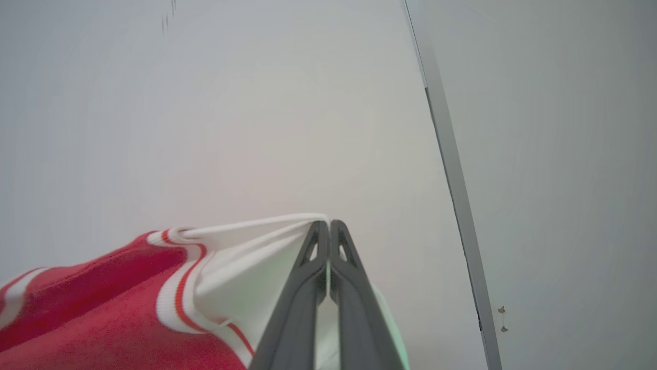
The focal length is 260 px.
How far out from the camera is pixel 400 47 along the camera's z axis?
1.291 ft

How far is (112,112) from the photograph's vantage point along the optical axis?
44.9 centimetres

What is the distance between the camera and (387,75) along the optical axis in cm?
39.6

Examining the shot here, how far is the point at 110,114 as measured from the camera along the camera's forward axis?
0.45 metres

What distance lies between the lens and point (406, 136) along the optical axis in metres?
0.40

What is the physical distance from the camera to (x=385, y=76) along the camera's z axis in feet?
1.30

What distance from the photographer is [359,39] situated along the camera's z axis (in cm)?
39.9

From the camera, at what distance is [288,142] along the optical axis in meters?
0.42

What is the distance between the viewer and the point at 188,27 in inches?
16.94
